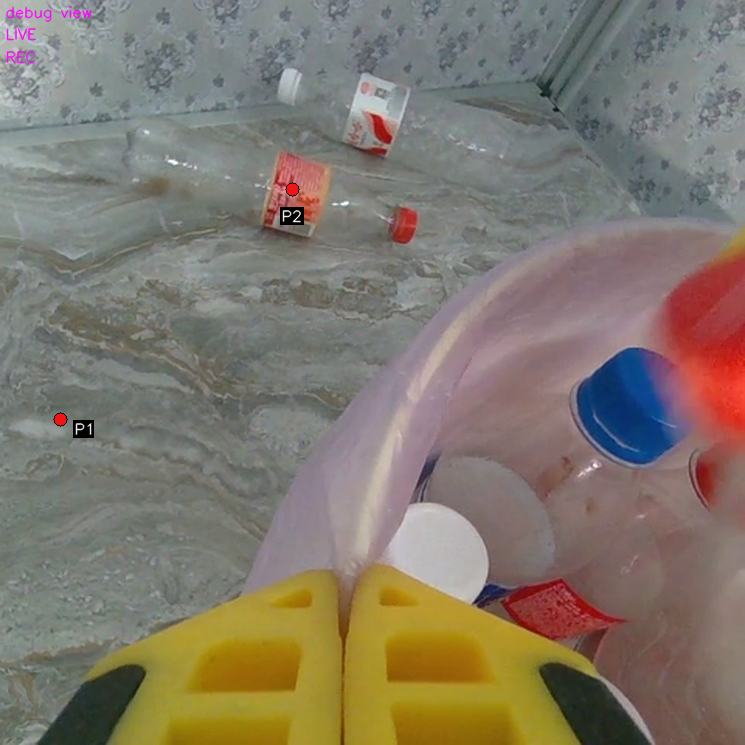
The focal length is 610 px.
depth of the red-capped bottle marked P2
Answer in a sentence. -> It's 47.4 cm away.
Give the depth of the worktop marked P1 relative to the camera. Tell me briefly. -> Looks like 39.2 cm.
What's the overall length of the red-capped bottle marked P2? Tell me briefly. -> Estimated 25.7 cm.
